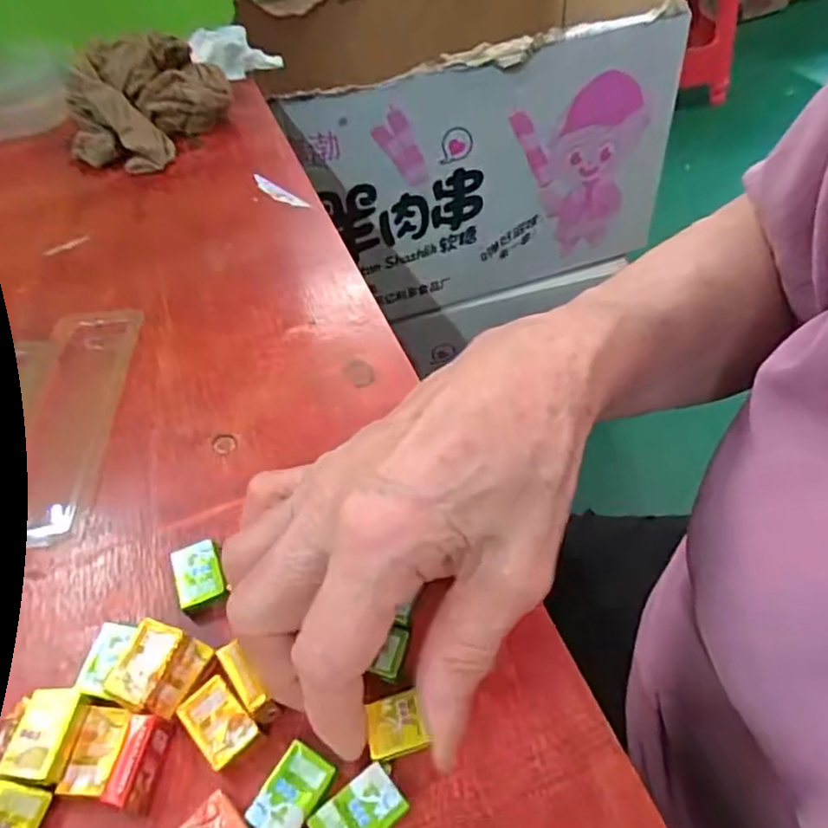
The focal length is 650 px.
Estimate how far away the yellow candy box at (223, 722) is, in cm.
20.9
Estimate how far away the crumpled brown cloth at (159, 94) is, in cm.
46.7
